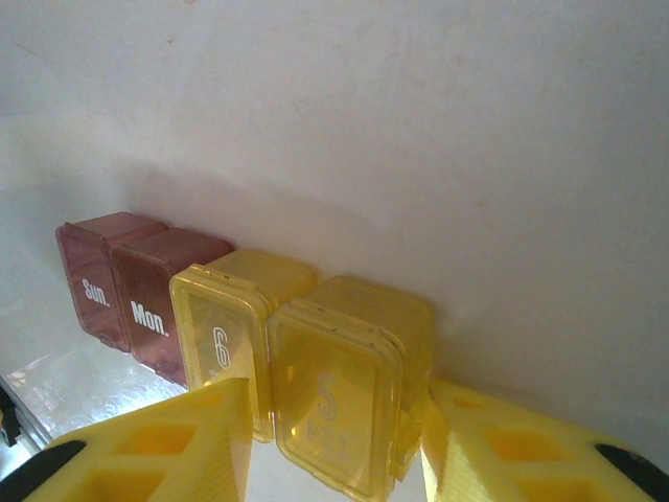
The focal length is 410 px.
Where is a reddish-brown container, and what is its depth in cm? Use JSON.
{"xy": [87, 241], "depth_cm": 11.6}
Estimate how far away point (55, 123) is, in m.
0.149
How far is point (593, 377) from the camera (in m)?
0.071
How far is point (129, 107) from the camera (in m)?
0.120
